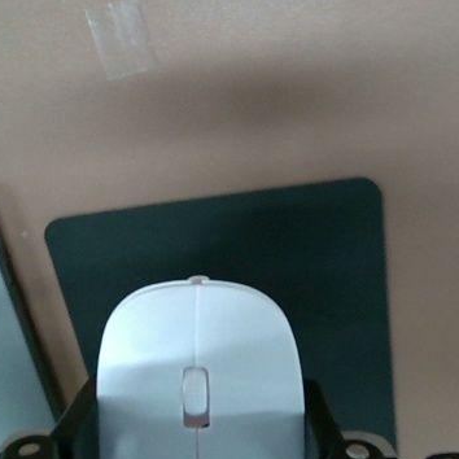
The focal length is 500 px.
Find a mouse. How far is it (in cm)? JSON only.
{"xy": [200, 375], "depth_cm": 13.9}
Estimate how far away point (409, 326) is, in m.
0.255
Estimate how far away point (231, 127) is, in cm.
22.4
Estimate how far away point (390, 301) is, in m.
0.251
